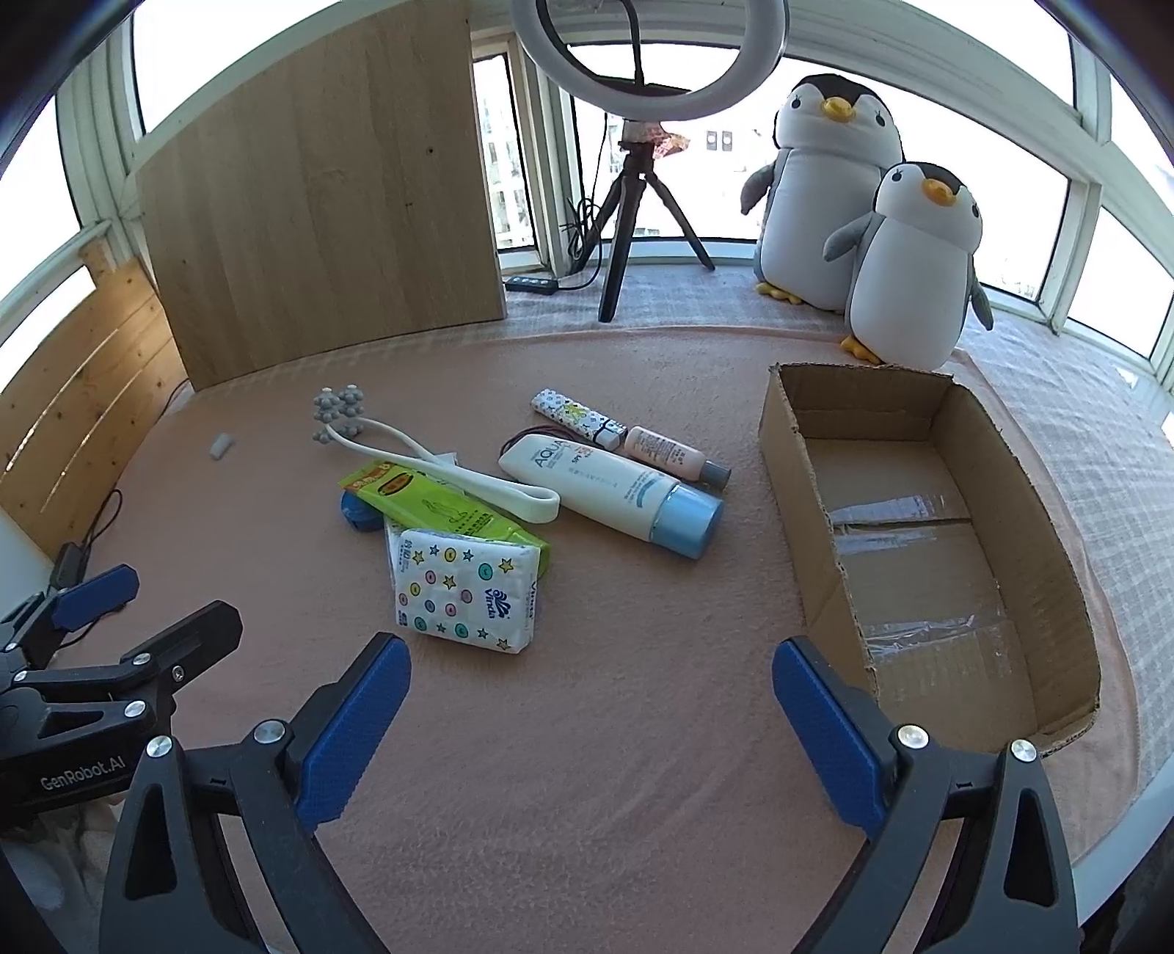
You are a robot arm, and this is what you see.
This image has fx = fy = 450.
To grasp the blue cap near (687,518), the gripper must open about 32 mm.
Straight-line distance, the blue cap near (687,518) to the small pink bottle near (646,445): 72 mm.
The distance from the green packet near (417,501) to the cardboard box near (943,601) is 342 mm.
Of the small pink bottle and the blue cap near (687,518), nearest the camera position is the blue cap.
